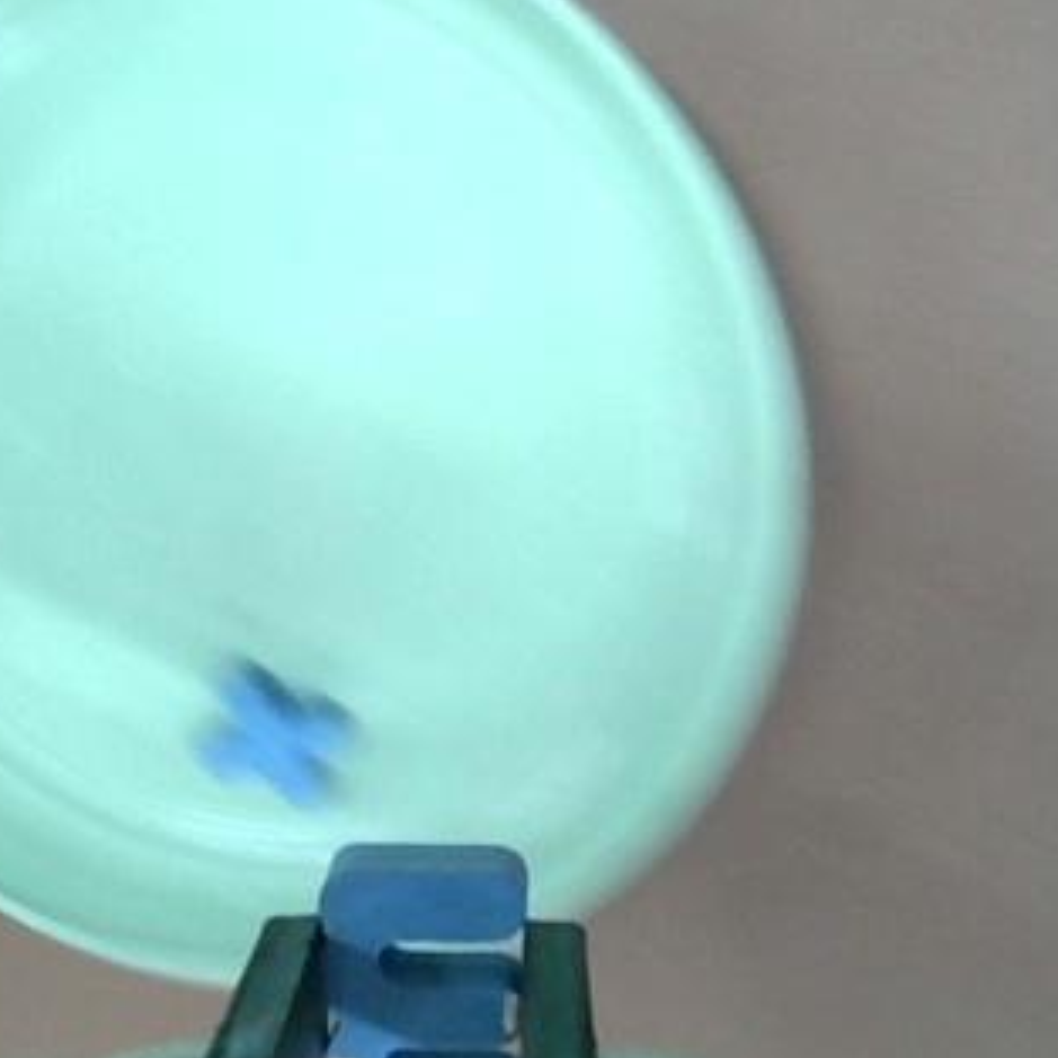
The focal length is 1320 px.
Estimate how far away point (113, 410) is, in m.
0.245
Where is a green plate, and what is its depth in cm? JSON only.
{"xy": [201, 289], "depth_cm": 23.5}
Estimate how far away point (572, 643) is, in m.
0.244
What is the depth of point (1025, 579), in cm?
23.4
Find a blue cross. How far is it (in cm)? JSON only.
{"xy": [282, 735], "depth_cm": 25.5}
